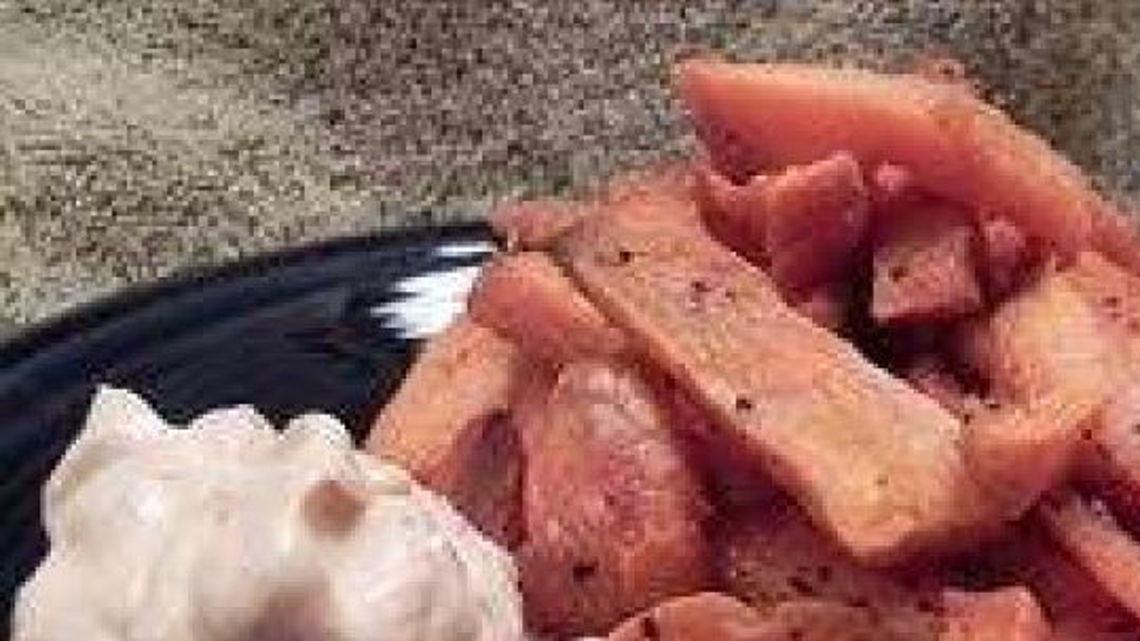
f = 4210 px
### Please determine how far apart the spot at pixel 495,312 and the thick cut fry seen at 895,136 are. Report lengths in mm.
Around 65 mm.

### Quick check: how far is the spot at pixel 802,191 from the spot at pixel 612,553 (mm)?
Around 60 mm.

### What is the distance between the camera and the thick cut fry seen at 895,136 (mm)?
Around 599 mm.

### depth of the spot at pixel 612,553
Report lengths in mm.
Around 578 mm.

